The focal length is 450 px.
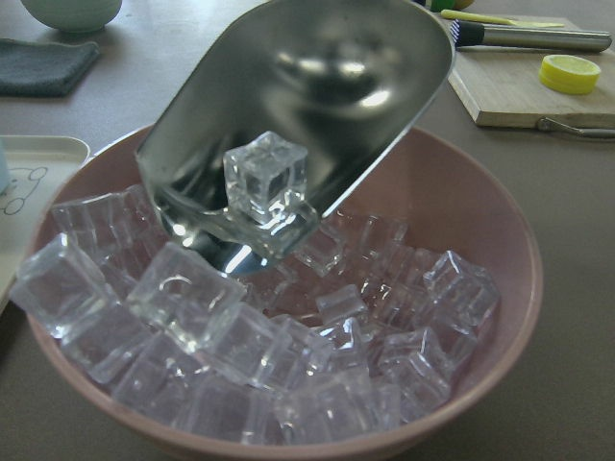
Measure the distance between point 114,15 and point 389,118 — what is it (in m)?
0.574

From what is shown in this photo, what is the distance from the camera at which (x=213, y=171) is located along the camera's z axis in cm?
18.7

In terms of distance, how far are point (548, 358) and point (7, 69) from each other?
0.573 meters

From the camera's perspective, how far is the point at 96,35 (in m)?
0.594

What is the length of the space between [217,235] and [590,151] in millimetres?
398

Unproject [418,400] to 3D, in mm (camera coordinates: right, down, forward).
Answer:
(38, 57, 153)

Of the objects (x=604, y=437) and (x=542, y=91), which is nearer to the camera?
(x=604, y=437)

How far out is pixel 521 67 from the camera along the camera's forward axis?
52.3 cm

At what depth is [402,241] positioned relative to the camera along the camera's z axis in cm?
25.7

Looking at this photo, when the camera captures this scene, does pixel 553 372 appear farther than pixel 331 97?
Yes

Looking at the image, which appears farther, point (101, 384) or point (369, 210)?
point (369, 210)

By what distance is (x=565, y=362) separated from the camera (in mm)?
251

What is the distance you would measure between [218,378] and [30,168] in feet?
1.011

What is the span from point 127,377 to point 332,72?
15.0cm

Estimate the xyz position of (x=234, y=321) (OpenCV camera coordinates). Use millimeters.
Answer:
(-25, 30, 151)

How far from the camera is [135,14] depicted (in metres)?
0.660

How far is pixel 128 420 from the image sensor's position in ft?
0.386

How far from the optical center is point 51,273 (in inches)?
5.53

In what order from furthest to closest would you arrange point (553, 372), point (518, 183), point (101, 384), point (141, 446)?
point (518, 183), point (553, 372), point (141, 446), point (101, 384)

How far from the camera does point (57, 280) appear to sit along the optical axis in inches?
5.57

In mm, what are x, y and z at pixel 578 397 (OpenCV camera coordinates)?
(143, 87, 235)

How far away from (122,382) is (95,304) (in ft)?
0.092

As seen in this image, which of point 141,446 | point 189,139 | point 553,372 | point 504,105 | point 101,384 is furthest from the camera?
point 504,105
